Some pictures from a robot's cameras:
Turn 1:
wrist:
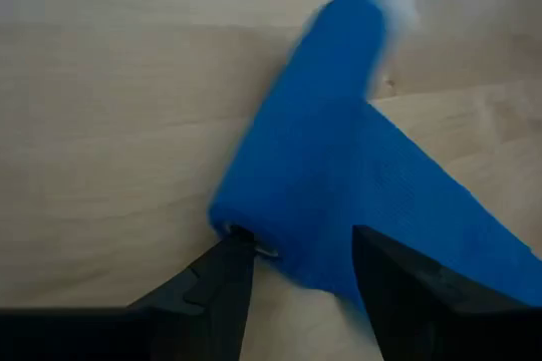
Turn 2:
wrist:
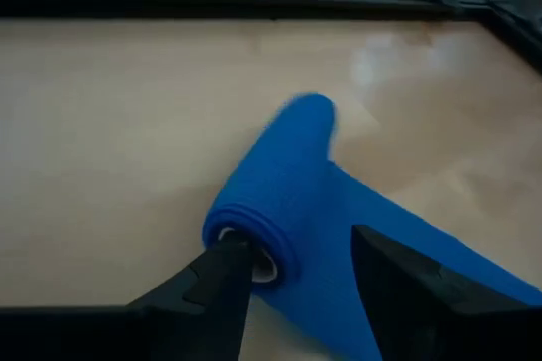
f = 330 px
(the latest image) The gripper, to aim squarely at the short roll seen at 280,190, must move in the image up.
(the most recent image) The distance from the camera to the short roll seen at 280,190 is 11.4 cm.
